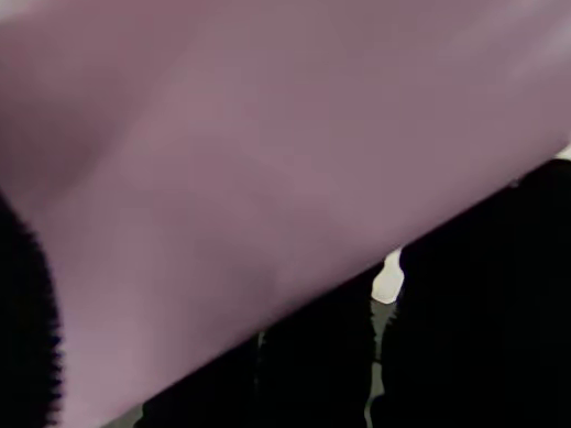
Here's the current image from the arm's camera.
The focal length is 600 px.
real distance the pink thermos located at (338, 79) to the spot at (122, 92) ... 2.8 centimetres
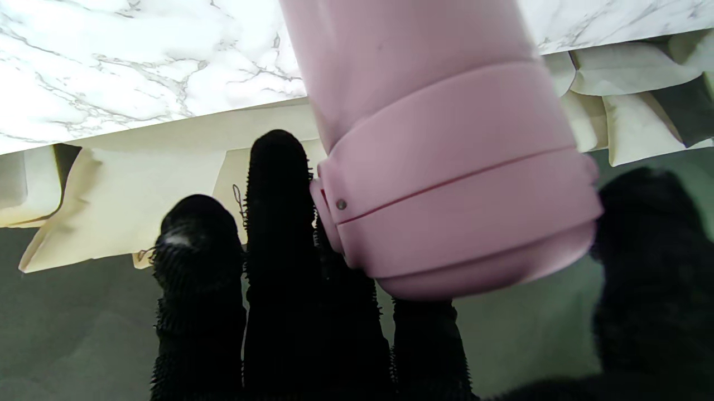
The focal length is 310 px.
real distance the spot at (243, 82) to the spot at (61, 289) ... 34.4 centimetres
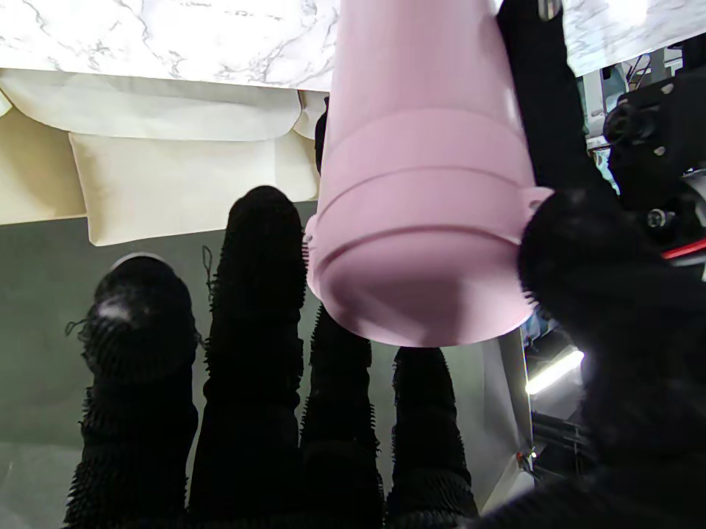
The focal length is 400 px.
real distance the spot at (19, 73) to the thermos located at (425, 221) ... 57.5 centimetres
